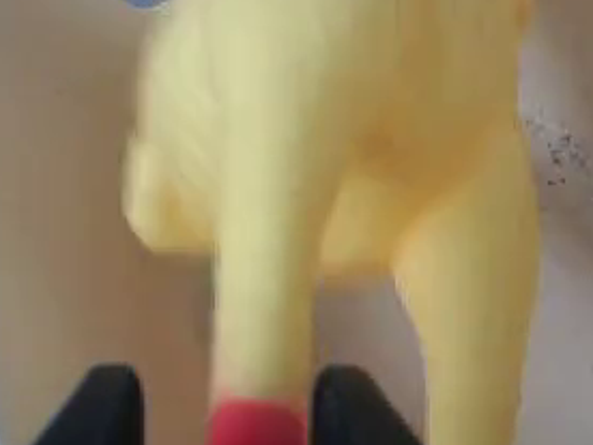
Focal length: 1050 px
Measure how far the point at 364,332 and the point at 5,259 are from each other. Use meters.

~0.145 m

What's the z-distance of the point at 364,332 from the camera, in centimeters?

~34.5 cm

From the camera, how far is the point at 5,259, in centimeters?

~23.2 cm

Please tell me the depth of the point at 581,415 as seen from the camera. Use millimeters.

~311 mm

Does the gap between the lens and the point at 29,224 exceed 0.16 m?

Yes

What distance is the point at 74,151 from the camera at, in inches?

~11.4 in

